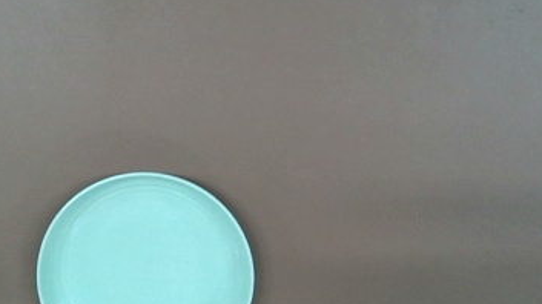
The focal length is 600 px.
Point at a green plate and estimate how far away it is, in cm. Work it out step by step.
Pixel: (148, 274)
Edges: (36, 277), (255, 277)
Apparent span = 255 - 36 = 219 px
Real span ≈ 20.1 cm
Depth = focal length · real span / apparent span = 600 · 20.1 / 219 = 55.1 cm
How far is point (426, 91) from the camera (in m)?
0.545
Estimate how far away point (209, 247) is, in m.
0.557
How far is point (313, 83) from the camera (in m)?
0.544
